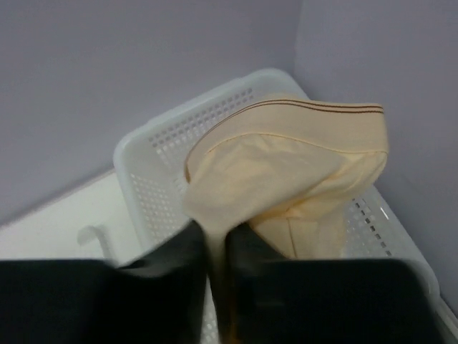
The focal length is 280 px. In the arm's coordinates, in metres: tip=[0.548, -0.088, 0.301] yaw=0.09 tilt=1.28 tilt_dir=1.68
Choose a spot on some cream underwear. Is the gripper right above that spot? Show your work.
Cream underwear: at (286, 172)
Where the gripper would land: (220, 210)
Error right in the picture ≈ 0.032 m
Error up in the picture ≈ 0.004 m
Picture right, in the arm's axes = (cos(yaw), sin(yaw)) = (cos(0.09), sin(0.09)) = (0.996, 0.090)
Picture up, in the arm's axes = (-sin(yaw), cos(yaw)) = (-0.090, 0.996)
Move = error right × picture right + error up × picture up = 0.032 × (0.996, 0.090) + 0.004 × (-0.090, 0.996) = (0.032, 0.007) m
Target = tip + move = (0.548, -0.088) + (0.032, 0.007) = (0.580, -0.081) m
Distance to move = √(0.032² + 0.007²) = 0.033 m
Lined up (within 0.02 m)? 0.033 ≥ 0.02, so no
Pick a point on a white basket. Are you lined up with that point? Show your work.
White basket: at (153, 168)
Where the gripper would land: (220, 210)
Error right in the picture ≈ -0.124 m
Error up in the picture ≈ 0.125 m
Picture right, in the arm's axes = (cos(yaw), sin(yaw)) = (cos(0.09), sin(0.09)) = (0.996, 0.090)
Picture up, in the arm's axes = (-sin(yaw), cos(yaw)) = (-0.090, 0.996)
Move = error right × picture right + error up × picture up = -0.124 × (0.996, 0.090) + 0.125 × (-0.090, 0.996) = (-0.135, 0.113) m
Target = tip + move = (0.548, -0.088) + (-0.135, 0.113) = (0.413, 0.025) m
Distance to move = √((-0.135)² + 0.113²) = 0.176 m
Lined up (within 0.02 m)? 0.176 ≥ 0.02, so no
